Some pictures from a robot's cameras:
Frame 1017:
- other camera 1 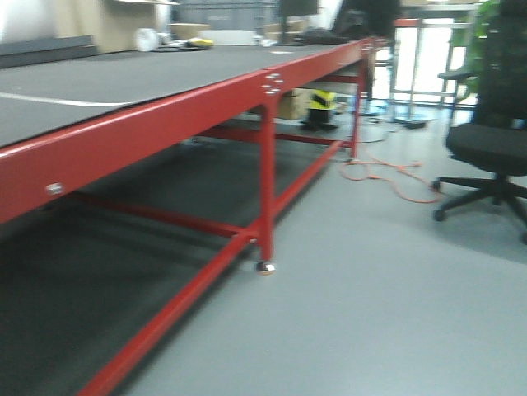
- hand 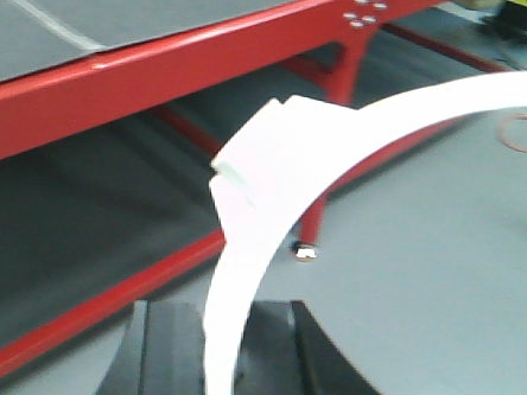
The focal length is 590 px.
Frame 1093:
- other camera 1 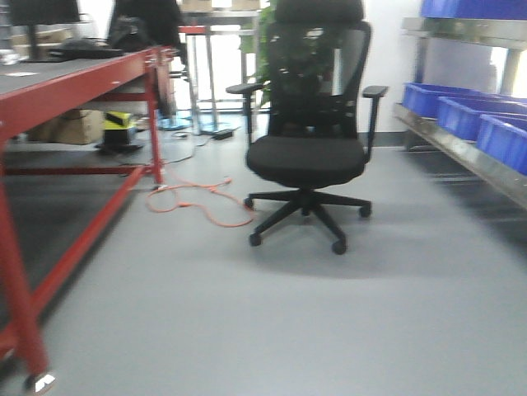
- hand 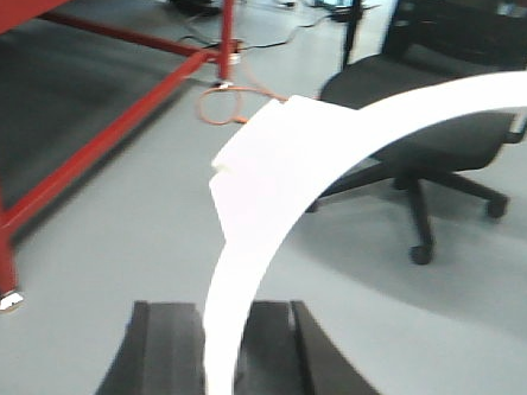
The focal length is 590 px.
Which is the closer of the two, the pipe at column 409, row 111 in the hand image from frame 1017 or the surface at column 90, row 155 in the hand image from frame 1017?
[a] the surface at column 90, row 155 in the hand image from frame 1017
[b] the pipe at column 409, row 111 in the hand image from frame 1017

b

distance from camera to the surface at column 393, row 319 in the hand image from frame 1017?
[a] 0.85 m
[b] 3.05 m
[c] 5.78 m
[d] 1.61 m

d

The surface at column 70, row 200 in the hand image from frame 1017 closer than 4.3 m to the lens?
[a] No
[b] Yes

b

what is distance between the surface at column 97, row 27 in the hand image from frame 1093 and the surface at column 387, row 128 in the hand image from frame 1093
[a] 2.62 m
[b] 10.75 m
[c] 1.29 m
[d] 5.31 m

a

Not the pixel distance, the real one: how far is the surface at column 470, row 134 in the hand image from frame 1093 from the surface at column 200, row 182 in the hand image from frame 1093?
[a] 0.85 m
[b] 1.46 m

a

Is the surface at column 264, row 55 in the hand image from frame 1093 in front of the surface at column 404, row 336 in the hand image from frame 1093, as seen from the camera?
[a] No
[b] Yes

a

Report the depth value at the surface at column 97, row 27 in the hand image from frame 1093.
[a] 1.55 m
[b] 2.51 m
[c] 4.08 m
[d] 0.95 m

b

